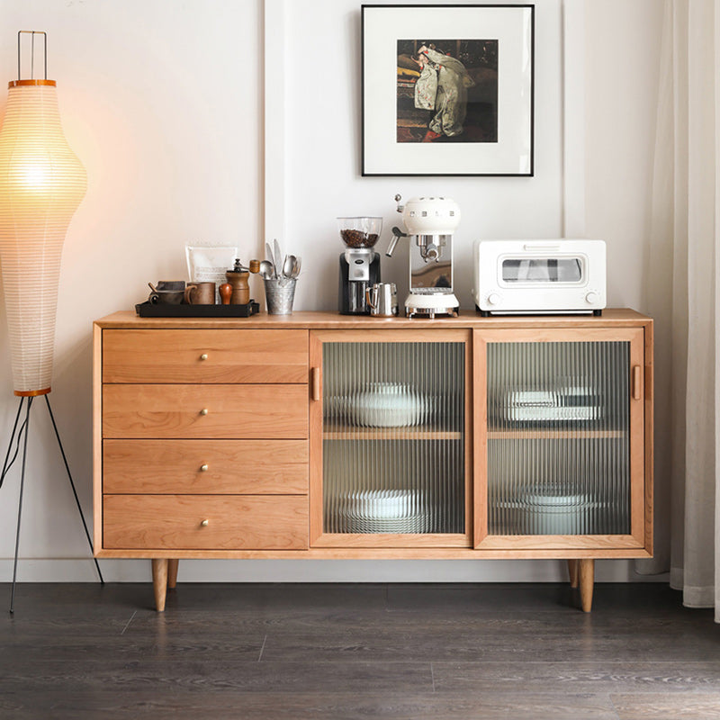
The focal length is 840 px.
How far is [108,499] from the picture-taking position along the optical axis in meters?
2.56

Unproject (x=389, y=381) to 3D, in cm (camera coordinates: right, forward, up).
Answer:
(9, 257, -7)

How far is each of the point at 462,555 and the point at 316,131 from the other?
1493 millimetres

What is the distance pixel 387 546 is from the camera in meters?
2.57

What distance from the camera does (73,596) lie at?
9.29 feet

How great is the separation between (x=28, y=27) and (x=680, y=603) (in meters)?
2.90

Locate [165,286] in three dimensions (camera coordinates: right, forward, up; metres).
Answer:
(-0.62, 2.66, 0.23)

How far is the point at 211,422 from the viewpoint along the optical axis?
8.34 feet

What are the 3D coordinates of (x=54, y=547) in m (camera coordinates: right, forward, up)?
(-1.08, 2.97, -0.67)

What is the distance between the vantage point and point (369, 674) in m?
2.26

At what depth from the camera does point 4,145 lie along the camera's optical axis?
265cm

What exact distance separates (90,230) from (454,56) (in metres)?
1.38

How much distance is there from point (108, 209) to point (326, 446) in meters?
1.15

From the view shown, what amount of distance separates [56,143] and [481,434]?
1.63 meters

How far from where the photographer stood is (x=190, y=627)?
2568mm

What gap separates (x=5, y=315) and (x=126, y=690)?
1396 millimetres

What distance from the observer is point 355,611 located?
8.84ft

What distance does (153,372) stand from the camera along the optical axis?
254 centimetres
